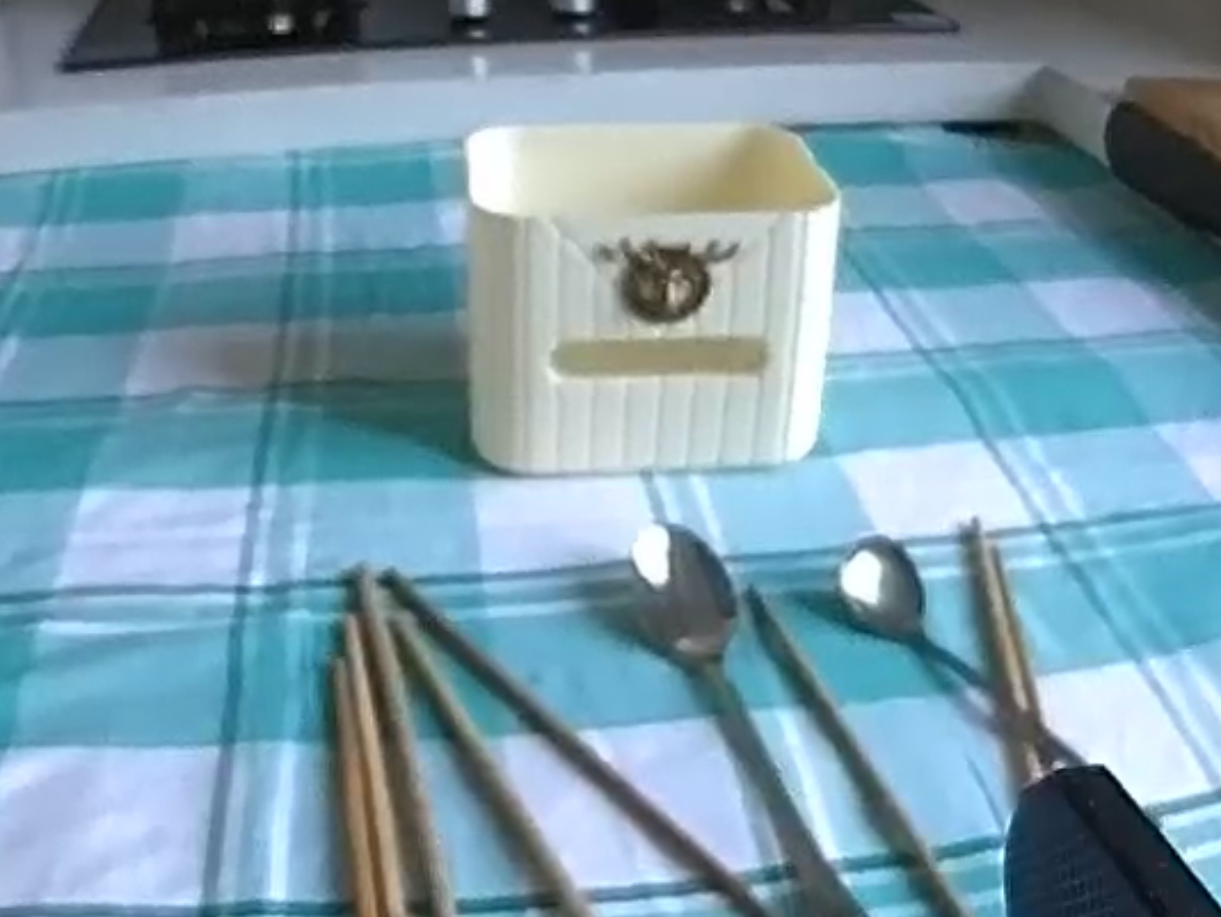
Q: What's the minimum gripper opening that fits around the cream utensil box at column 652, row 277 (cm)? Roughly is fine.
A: 16
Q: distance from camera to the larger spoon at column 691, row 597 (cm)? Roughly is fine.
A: 52
